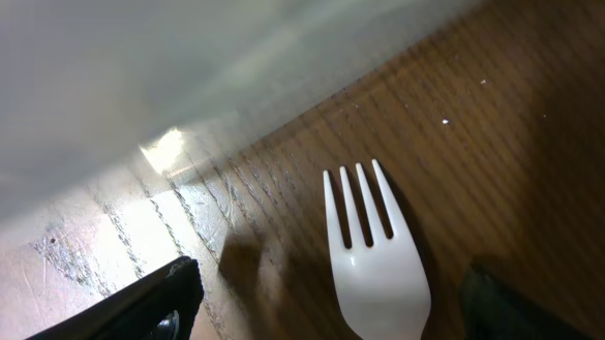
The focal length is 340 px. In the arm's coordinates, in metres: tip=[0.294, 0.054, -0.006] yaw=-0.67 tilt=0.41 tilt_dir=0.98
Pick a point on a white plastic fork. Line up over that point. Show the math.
White plastic fork: pixel (383, 289)
Where the gripper would land: (328, 263)
Gap right in the image ≈ 0.017 m
Gap up in the image ≈ -0.008 m
Image right, in the arm's axes = (cos(yaw), sin(yaw)) = (cos(-0.67), sin(-0.67)) = (0.784, -0.621)
Image up, in the arm's axes = (-sin(yaw), cos(yaw)) = (0.621, 0.784)
Move = gap right * image right + gap up * image up = 0.017 * (0.784, -0.621) + (-0.008) * (0.621, 0.784) = (0.008, -0.017) m
Target = tip + move = (0.294, 0.054) + (0.008, -0.017) = (0.302, 0.037) m
Length of the move = sqrt(0.008^2 + (-0.017)^2) = 0.019 m
Lined up before moving (within 0.02 m)? 0.019 < 0.02, so yes
